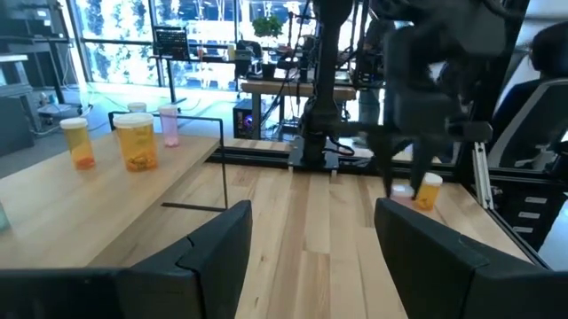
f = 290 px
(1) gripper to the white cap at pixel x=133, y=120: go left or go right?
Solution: I'd say left.
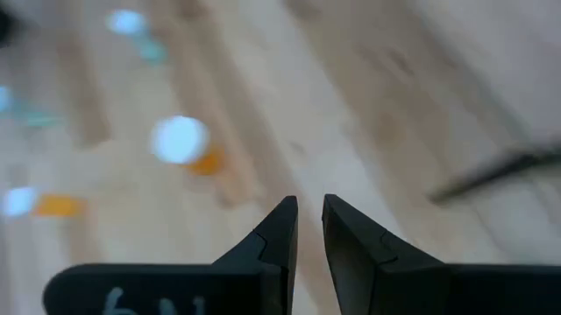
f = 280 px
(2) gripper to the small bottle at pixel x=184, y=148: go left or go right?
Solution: I'd say left.
